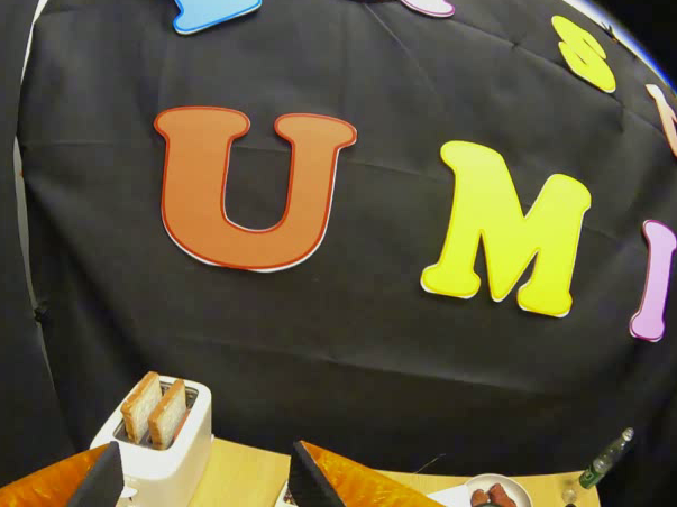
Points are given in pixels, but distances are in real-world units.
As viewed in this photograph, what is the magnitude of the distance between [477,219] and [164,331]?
0.559 meters

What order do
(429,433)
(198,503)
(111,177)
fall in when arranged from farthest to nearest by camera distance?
(429,433), (111,177), (198,503)

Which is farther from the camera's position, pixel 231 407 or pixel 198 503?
pixel 231 407

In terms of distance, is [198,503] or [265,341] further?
[265,341]

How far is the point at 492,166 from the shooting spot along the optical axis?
54.2 centimetres

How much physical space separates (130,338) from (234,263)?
24.3 cm

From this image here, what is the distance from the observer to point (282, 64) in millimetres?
498

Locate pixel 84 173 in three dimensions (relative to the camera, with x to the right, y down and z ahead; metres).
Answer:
(-0.398, -0.171, 0.470)

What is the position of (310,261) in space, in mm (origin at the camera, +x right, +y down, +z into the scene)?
(-43, 15, 546)

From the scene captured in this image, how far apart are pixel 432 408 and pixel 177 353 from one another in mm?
477

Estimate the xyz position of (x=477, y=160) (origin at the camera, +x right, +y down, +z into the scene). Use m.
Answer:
(0.236, -0.173, 0.540)

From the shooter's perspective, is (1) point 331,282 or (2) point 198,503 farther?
(1) point 331,282

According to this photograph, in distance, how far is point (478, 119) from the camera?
0.529 meters

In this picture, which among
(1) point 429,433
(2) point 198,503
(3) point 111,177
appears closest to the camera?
(2) point 198,503

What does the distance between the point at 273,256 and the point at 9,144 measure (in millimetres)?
506

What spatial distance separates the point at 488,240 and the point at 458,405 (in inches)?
13.13

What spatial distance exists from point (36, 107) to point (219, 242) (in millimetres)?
451

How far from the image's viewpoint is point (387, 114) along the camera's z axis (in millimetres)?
525

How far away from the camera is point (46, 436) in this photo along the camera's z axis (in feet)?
1.508

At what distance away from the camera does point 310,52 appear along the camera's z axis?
19.59 inches

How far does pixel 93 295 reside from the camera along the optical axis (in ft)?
1.680

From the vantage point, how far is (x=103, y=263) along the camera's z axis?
1.637 ft

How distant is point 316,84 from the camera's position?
51.0cm
